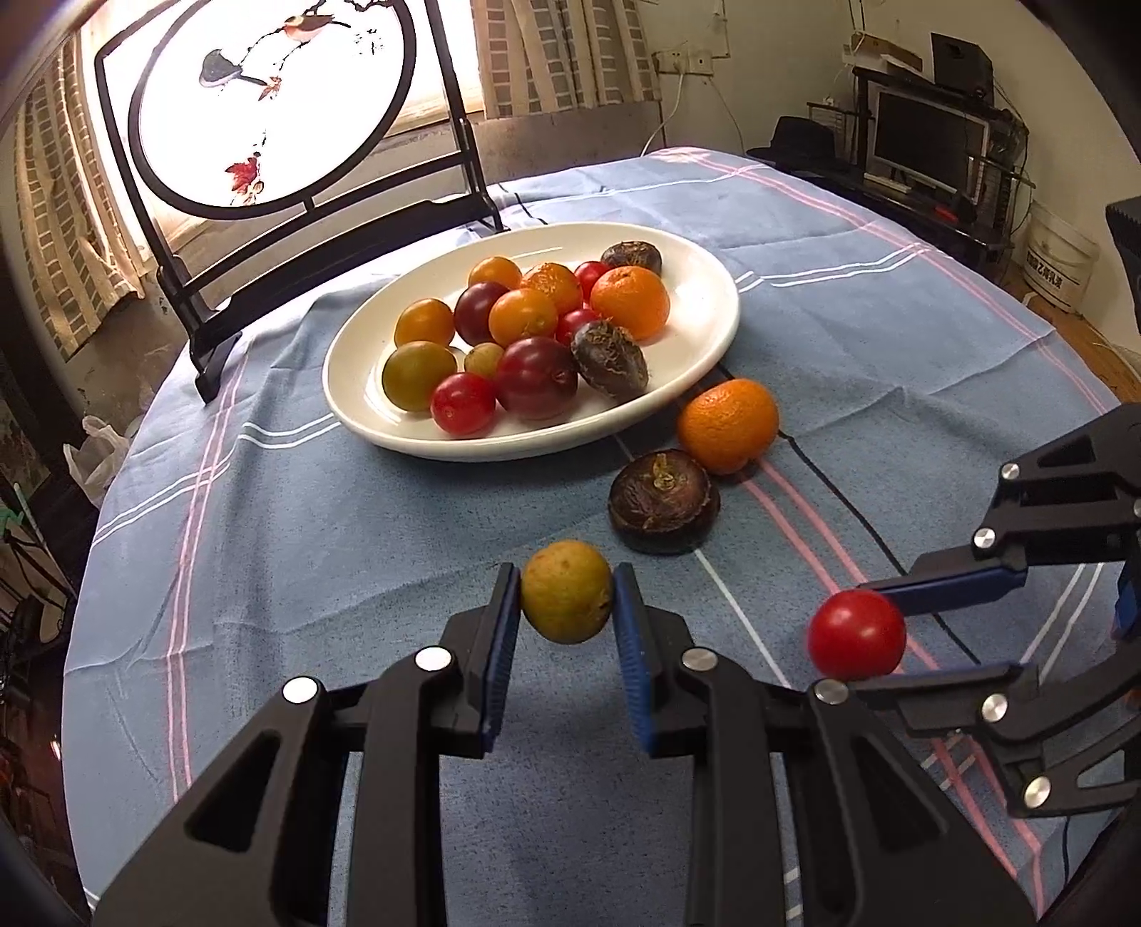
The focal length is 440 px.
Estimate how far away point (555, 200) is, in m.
0.484
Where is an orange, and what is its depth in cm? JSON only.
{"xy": [731, 423], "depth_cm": 16.2}
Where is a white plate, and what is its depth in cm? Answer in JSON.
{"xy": [525, 246], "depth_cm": 32.8}
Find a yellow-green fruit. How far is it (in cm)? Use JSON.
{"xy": [564, 584], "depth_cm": 10.6}
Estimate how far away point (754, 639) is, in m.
0.134
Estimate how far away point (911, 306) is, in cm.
25.2
